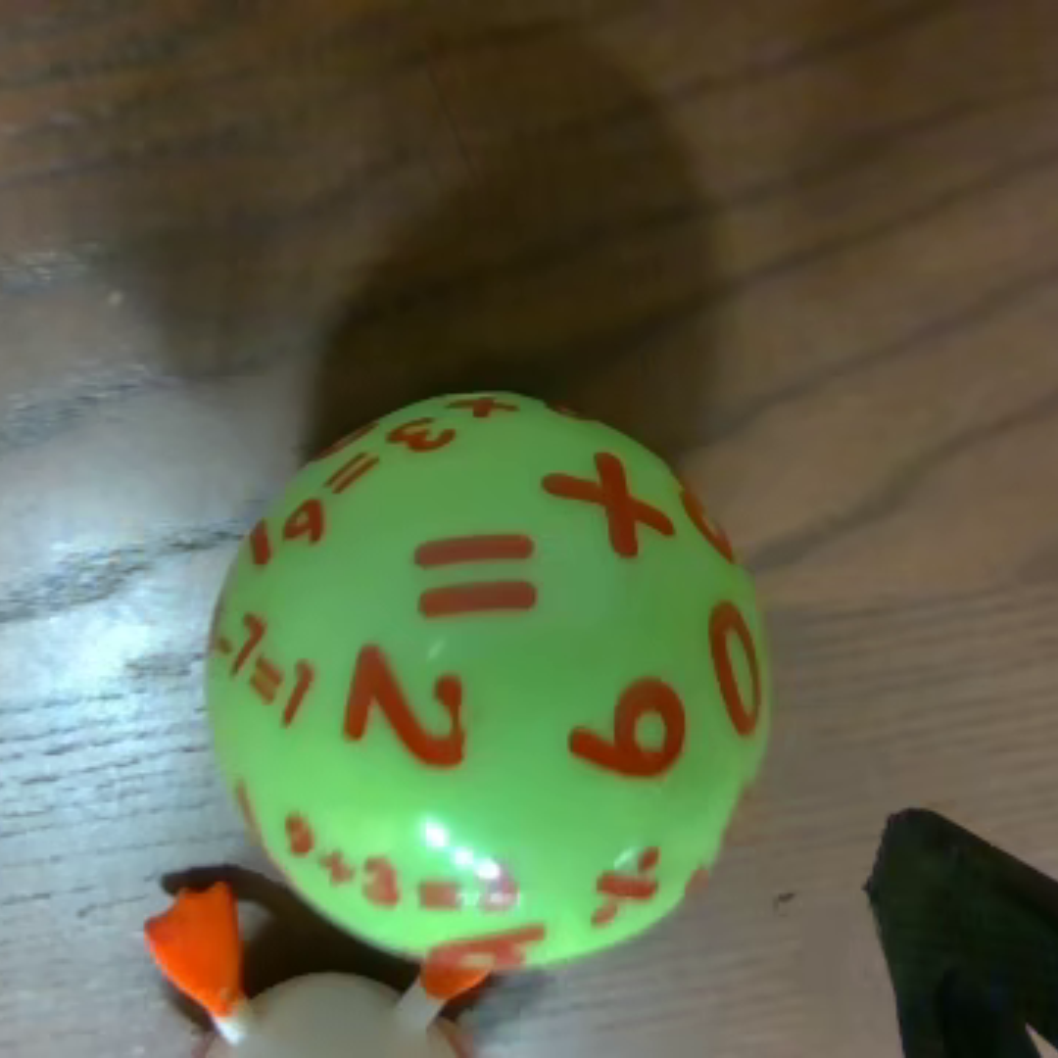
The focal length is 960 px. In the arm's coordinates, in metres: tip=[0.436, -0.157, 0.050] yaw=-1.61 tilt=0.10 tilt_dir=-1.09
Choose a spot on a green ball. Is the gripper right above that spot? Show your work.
Green ball: pixel (489, 695)
Going straight down, the gripper lands at: (415, 874)
Offset right in the picture: about 0.006 m
Offset up in the picture: about 0.021 m
Picture right, in the arm's axes = (cos(yaw), sin(yaw)) = (cos(-1.61), sin(-1.61)) = (-0.039, -0.999)
Picture up, in the arm's axes = (-sin(yaw), cos(yaw)) = (0.999, -0.039)
Move = offset right * picture right + offset up * picture up = 0.006 * (-0.039, -0.999) + 0.021 * (0.999, -0.039) = (0.021, -0.007) m
Target = tip + move = (0.436, -0.157) + (0.021, -0.007) = (0.457, -0.164) m
Distance to move = sqrt(0.021^2 + (-0.007)^2) = 0.022 m
Lined up (within 0.02 m)? 0.022 >= 0.02, so no
